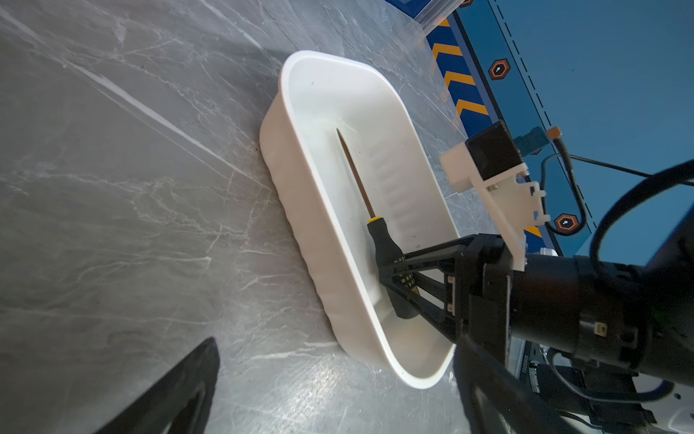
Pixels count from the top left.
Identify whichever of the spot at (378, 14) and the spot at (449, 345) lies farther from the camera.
the spot at (378, 14)
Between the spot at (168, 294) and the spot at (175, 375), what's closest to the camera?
the spot at (175, 375)
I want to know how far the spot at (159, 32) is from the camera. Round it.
18 centimetres
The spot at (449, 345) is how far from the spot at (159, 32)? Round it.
32 centimetres
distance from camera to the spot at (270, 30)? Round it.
26 centimetres
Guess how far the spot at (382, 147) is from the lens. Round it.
29 centimetres
